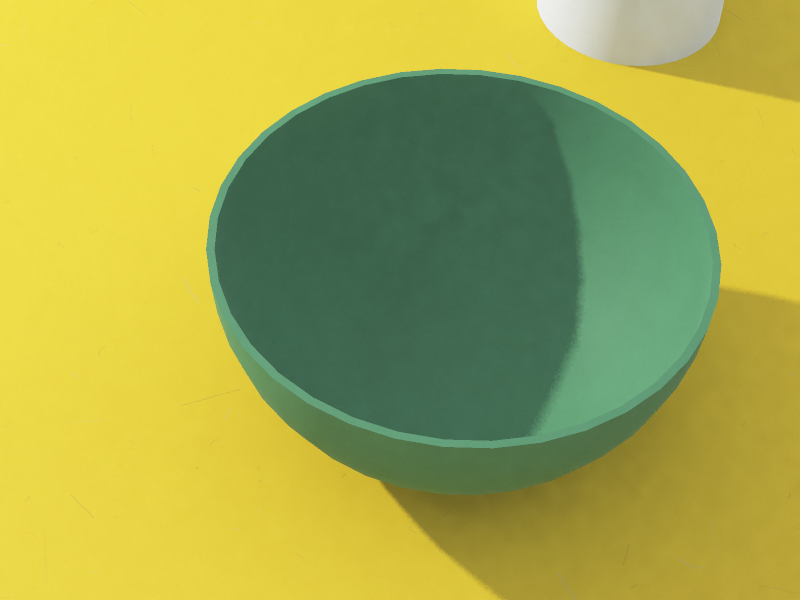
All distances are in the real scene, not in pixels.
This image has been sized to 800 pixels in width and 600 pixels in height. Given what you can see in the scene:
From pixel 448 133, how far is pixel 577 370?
0.108m

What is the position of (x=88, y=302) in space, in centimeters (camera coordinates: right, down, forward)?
(-12.5, 0.1, 71.1)

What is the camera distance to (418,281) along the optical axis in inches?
28.16

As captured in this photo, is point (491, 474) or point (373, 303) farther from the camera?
point (373, 303)

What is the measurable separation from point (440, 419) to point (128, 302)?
0.138m

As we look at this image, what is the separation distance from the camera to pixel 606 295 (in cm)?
69.4

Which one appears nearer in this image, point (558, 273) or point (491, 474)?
point (491, 474)

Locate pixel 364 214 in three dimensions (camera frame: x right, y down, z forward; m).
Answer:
(-0.014, -0.034, 0.709)

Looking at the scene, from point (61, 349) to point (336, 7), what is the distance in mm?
236

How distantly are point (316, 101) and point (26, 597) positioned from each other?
0.213 meters

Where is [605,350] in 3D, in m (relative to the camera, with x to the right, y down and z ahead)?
(0.080, 0.020, 0.684)

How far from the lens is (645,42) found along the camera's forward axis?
2.645ft

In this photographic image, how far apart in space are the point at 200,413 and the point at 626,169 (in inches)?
7.45

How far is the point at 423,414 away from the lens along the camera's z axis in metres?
0.675

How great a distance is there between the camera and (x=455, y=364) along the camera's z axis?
691 mm

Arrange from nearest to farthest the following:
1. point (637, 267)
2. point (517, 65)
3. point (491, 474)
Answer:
point (491, 474) → point (637, 267) → point (517, 65)

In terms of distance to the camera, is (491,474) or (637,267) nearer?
(491,474)

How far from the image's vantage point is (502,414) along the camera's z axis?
67.6 centimetres

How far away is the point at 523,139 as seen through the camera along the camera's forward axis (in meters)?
0.703

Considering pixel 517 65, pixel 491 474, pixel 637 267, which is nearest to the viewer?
pixel 491 474

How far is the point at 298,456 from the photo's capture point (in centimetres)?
66.5

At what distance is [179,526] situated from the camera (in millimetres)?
642

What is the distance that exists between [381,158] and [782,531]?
0.697 feet
